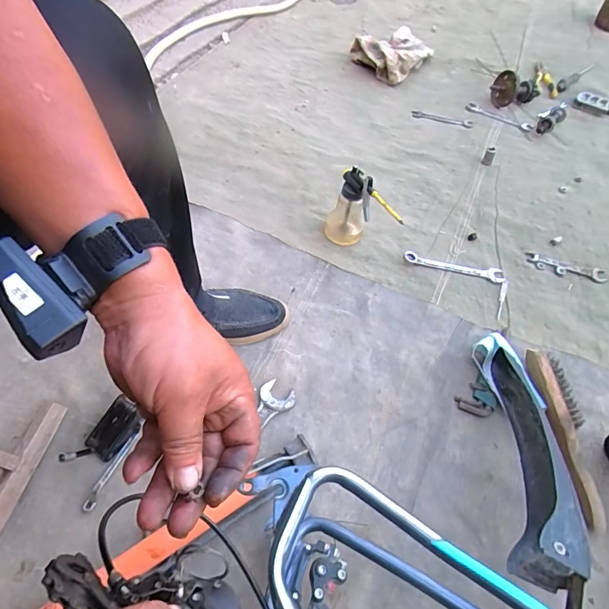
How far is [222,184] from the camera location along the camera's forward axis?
3.019 feet

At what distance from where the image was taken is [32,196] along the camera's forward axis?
0.792ft

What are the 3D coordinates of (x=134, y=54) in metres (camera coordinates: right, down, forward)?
(-0.154, -0.225, 0.367)

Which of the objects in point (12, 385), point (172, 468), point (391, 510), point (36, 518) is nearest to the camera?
point (172, 468)

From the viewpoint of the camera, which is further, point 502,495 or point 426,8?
point 426,8

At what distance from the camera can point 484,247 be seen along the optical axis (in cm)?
82.6

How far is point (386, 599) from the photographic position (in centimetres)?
51.2

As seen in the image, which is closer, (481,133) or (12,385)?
(12,385)

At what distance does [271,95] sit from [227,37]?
29.3 cm

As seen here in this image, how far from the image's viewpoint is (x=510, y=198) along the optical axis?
86.8cm

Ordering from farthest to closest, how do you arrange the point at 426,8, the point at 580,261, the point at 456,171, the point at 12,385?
the point at 426,8 > the point at 456,171 > the point at 580,261 > the point at 12,385

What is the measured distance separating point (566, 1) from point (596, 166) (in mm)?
814

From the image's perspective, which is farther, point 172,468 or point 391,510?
point 391,510

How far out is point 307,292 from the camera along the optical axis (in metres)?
0.76

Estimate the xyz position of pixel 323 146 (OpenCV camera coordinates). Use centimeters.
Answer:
(4.7, -38.7, 99.7)

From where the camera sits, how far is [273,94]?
1118mm

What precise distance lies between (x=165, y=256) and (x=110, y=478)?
0.45 m

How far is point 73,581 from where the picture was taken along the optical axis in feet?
0.86

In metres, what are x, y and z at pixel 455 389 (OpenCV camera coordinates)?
(0.246, 0.139, 0.666)

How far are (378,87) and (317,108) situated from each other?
0.622 ft

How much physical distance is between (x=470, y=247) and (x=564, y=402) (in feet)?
1.13

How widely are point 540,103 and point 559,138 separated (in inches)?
6.54

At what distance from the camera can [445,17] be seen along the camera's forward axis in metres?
1.24
